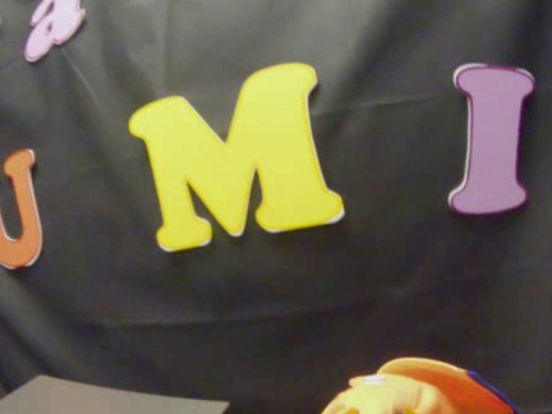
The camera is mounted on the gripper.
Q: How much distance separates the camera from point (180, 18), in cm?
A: 69.4 centimeters.
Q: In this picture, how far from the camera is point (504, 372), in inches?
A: 23.1 inches.
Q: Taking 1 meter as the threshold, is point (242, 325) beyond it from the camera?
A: No.
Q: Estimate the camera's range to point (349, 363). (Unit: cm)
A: 68.2 centimeters.
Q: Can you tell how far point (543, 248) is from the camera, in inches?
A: 22.1 inches.
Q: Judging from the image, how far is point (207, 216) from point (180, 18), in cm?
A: 43.5 centimeters.
